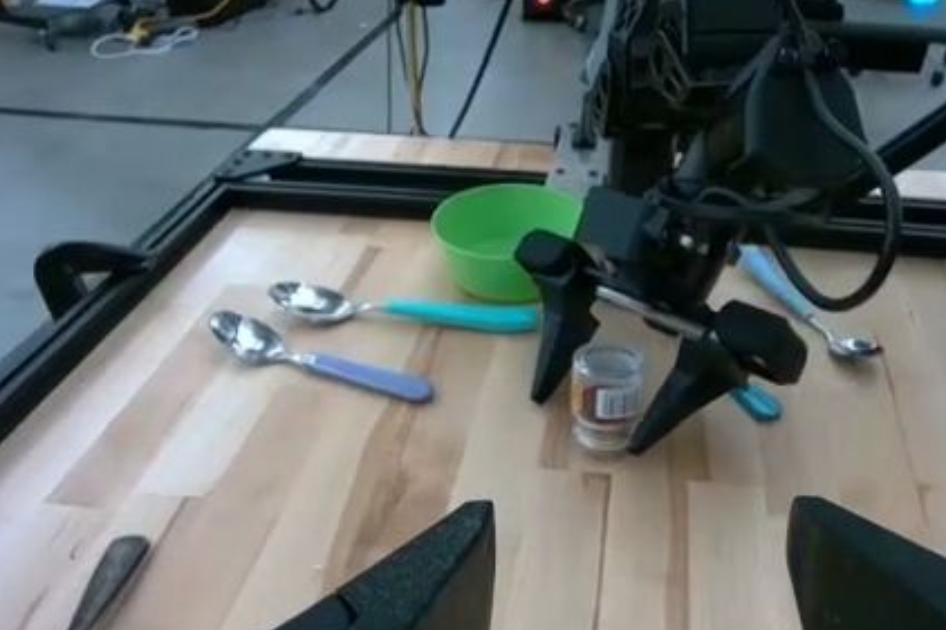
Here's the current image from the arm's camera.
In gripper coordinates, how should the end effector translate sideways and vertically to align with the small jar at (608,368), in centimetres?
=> The gripper should go 0.5 cm to the right and 6.4 cm down.
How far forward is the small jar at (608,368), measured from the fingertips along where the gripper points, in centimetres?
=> 28.6 cm in the pointing direction.
